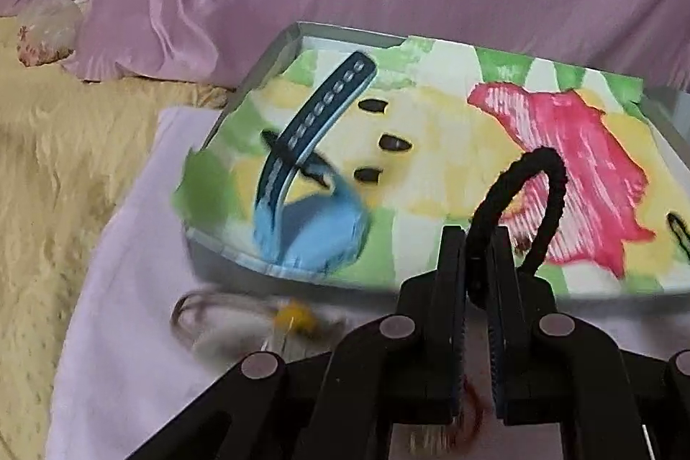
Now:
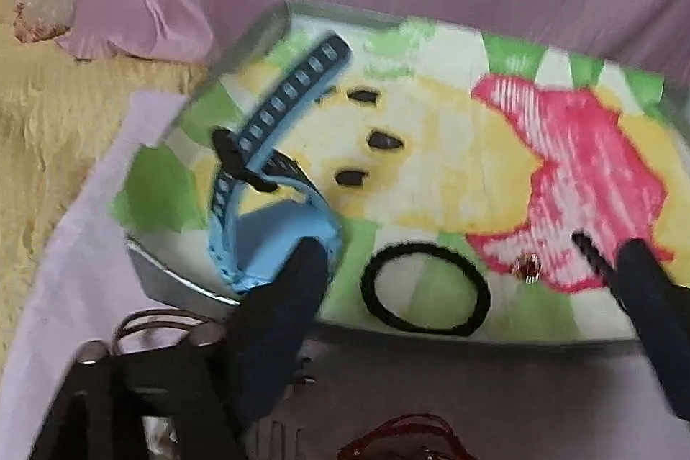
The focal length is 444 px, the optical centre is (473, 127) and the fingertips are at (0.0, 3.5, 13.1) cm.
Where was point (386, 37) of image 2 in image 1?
[389, 53]
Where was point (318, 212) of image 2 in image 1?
[344, 201]
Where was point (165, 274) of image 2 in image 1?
[220, 257]
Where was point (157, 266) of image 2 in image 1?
[212, 251]
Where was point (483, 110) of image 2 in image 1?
[479, 114]
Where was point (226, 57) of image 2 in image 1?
[251, 74]
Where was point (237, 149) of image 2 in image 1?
[287, 147]
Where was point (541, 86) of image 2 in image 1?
[530, 90]
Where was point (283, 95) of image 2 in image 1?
[323, 102]
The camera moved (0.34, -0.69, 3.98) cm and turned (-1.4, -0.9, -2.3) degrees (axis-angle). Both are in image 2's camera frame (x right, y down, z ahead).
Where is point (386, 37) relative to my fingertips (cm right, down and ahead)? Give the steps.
Match in image 1: (389, 53)
Lens distortion: small
Without the rotation = (389, 53) rotated by (1.4, 0.9, 2.3) degrees = (399, 39)
Disparity in x = 399 - 386 = 13 px
Pixels from centre = 399 - 473 = -74 px
Depth = (focal length × move right - pixels from centre × move ahead) / disparity = (444 × 0.34 - (-74) × 3.98) / 13 = (150.96 - (-294.52)) / 13 = 445.48 / 13 = 34.3 cm
Right of the camera ≈ -6.9 cm
Down from the camera ≈ -7.2 cm
Offset = (right, down, depth) - fingertips = (-6.9, -7.2, 34.3) - (0.0, 3.5, 13.1) = (-6.9, -10.7, 21.2) cm
Would the fingertips close on that exact spot? no
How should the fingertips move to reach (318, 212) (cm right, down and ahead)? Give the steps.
Match in image 1: (344, 201)
Lens distortion: too large to triangulate
Depth ≈ 18.2 cm
Right of the camera ≈ -6.7 cm
Down from the camera ≈ 3.7 cm
Offset = (right, down, depth) - fingertips = (-6.7, 3.7, 18.2) - (0.0, 3.5, 13.1) = (-6.7, 0.2, 5.1) cm
Would the fingertips close on that exact spot? no
